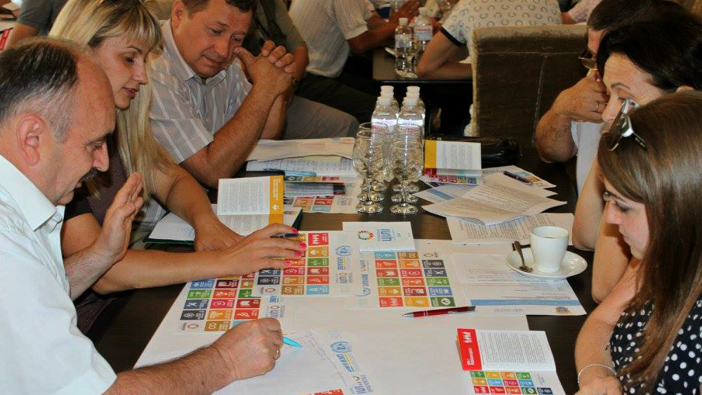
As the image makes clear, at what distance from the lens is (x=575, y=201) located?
2102 mm

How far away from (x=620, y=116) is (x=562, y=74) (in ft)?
6.67

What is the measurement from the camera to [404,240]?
5.90 ft

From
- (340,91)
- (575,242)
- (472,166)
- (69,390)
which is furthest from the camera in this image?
(340,91)

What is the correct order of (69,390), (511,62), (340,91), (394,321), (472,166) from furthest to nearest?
(340,91), (511,62), (472,166), (394,321), (69,390)

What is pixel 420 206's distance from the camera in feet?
6.68

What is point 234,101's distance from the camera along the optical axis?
2836mm

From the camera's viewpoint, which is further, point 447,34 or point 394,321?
point 447,34

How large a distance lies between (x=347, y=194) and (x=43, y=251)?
1056 mm

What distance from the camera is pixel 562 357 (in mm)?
1342

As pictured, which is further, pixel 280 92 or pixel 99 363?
pixel 280 92

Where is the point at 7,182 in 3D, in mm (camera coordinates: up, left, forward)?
(25, 566, 1177)

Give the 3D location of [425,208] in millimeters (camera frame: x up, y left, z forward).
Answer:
(-31, -210, 2004)

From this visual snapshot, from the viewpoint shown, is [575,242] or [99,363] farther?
[575,242]

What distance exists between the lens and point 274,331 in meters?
1.35

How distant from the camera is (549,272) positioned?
1.64 metres

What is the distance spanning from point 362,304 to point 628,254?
0.58 m

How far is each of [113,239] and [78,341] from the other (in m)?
0.57

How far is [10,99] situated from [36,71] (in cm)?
7

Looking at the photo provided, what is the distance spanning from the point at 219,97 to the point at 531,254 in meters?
1.47

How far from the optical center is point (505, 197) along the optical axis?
2.09 metres

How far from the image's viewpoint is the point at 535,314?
58.3 inches

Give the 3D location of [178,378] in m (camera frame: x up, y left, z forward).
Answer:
(-0.31, 0.30, 1.23)
